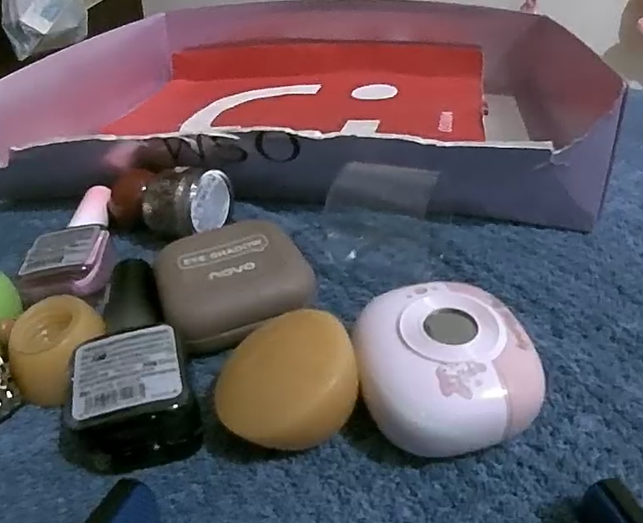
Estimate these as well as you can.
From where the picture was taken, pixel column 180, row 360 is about 12.6 cm away.
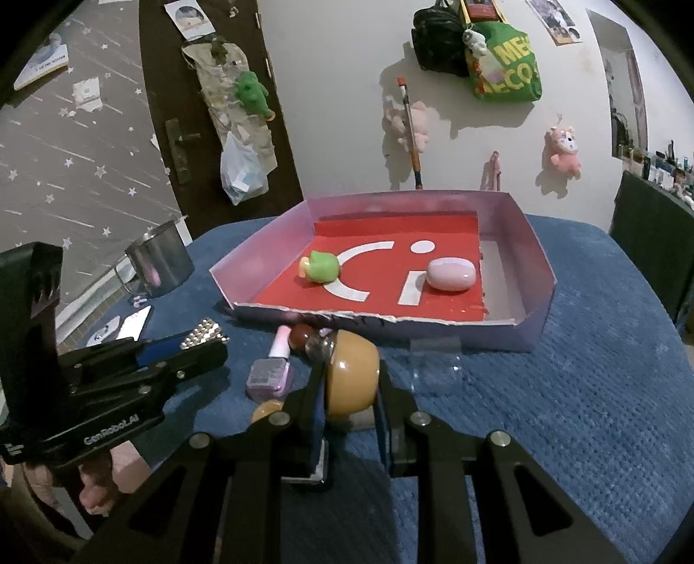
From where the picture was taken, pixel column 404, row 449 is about 7.0 cm away.
